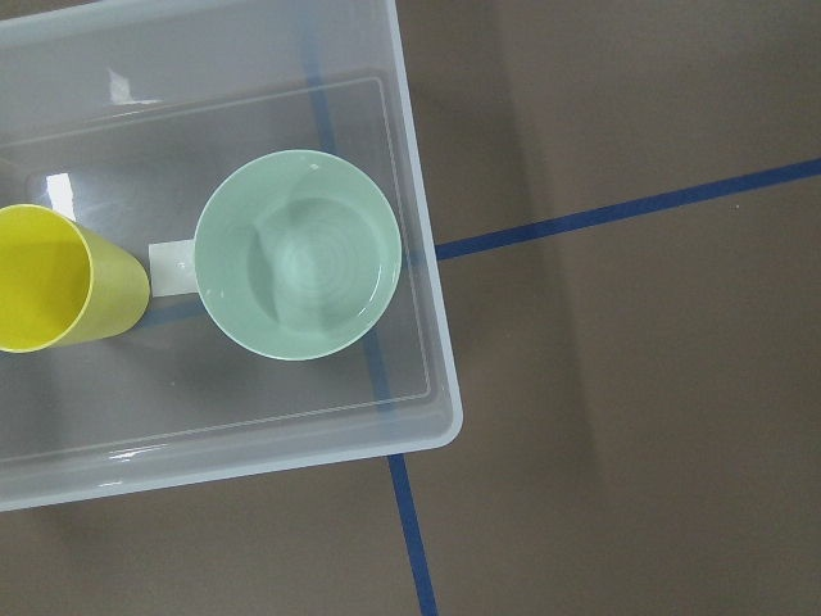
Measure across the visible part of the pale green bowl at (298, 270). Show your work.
Actual span ≈ 12.0 cm
Edges: (297, 150), (297, 359)
Span in the image = 359 − 150 = 209 px
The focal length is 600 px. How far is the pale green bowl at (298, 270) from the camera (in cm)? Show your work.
Distance = focal length × actual span / span in the image = 600 × 12.0 / 209 = 34.4 cm
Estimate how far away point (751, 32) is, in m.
0.377
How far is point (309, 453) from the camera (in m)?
0.284
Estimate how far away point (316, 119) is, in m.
0.389
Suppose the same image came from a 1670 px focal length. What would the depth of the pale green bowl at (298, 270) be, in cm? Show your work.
Distance = focal length × actual span / span in the image = 1670 × 12.0 / 209 = 95.9 cm
